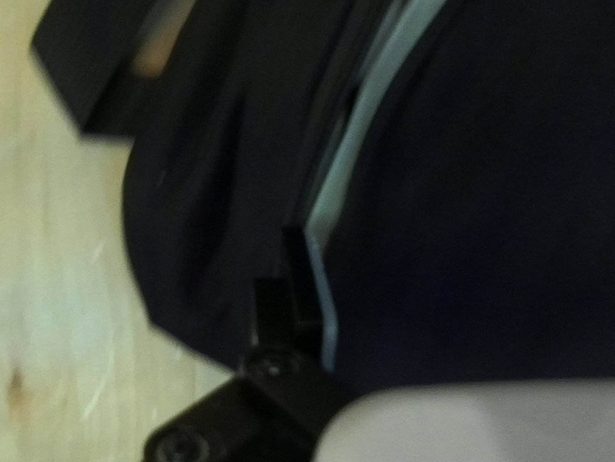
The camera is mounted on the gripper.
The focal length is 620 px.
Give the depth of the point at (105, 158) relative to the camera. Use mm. Close to 214 millimeters.
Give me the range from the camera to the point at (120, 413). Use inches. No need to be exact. The depth is 11 inches.
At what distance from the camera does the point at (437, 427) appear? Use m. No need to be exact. Approximately 0.08 meters.
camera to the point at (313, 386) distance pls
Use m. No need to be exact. Roughly 0.10 meters.
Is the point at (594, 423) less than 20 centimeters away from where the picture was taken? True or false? true
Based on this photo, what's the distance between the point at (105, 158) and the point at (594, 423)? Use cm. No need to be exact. Just about 18 centimeters.
